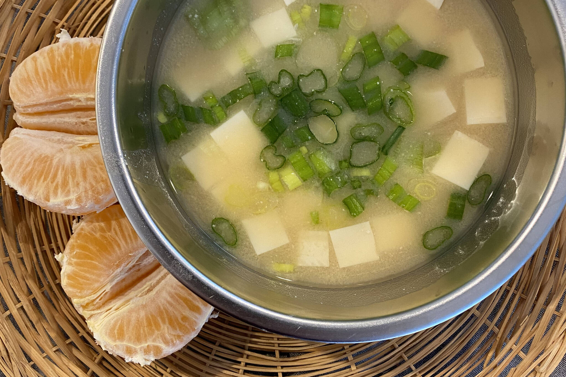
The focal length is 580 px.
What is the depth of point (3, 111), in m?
0.213
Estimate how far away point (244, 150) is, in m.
0.191
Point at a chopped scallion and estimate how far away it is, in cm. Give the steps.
Position in the image: (372, 50)
Endpoints: (367, 34), (376, 64)
Span in pixels = √((376 − 367)² + (64 − 34)²) = 31 px
Actual span ≈ 1.0 cm
Distance from the camera = focal length × actual span / span in pixels = 580 × 1.0 / 31 = 18.7 cm
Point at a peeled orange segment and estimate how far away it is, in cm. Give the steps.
Position in the image: (127, 290)
Endpoints: (75, 229), (177, 349)
Span in pixels = √((177 − 75)² + (349 − 229)²) = 157 px
Actual span ≈ 5.5 cm
Distance from the camera = focal length × actual span / span in pixels = 580 × 5.5 / 157 = 20.3 cm
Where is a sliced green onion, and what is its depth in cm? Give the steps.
Position in the image: (373, 95)
Endpoints: (373, 78), (373, 113)
Span in pixels = 113 − 78 = 35 px
Actual span ≈ 1.1 cm
Distance from the camera = focal length × actual span / span in pixels = 580 × 1.1 / 35 = 18.2 cm
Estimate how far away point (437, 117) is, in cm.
19.0
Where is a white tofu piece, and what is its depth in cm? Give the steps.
Position in the image: (461, 160)
Endpoints: (447, 180), (475, 140)
Span in pixels = √((475 − 447)² + (180 − 140)²) = 49 px
Actual span ≈ 1.6 cm
Distance from the camera = focal length × actual span / span in pixels = 580 × 1.6 / 49 = 18.9 cm
